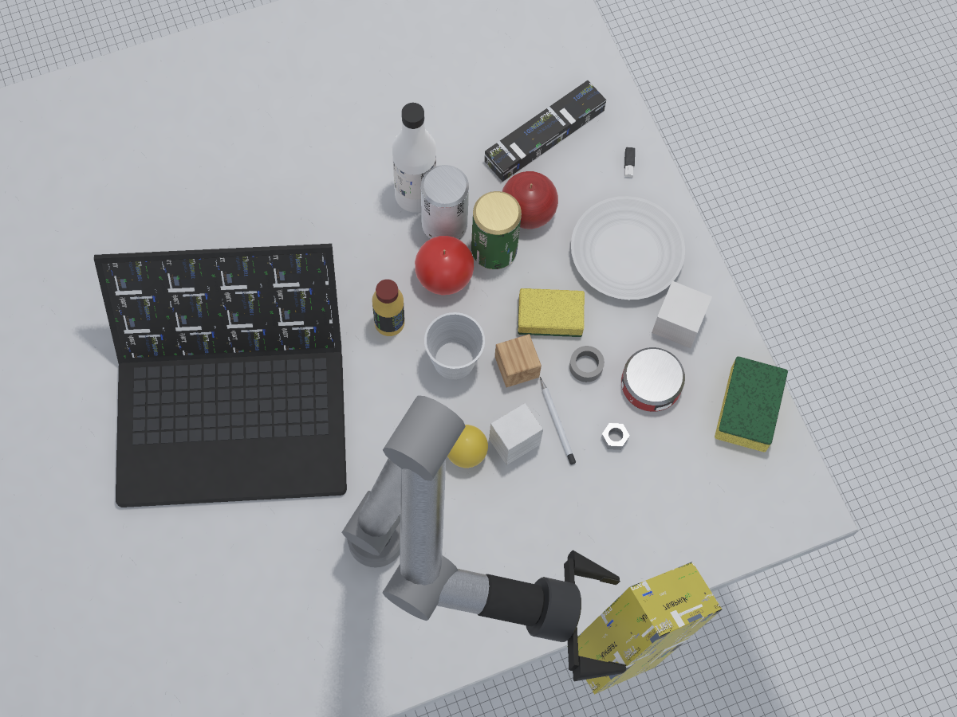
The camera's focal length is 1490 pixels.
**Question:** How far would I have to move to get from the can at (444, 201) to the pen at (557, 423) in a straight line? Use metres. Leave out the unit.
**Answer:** 0.34

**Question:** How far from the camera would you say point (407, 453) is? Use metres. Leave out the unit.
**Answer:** 1.41

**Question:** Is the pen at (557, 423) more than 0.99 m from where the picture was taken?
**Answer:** Yes

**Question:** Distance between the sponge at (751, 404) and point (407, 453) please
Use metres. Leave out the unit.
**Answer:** 0.76

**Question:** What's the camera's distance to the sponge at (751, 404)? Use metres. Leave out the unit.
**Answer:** 2.03

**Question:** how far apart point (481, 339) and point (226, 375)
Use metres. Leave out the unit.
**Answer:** 0.35

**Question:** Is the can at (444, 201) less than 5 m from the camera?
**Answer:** Yes

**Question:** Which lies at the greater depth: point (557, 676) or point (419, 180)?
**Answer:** point (557, 676)

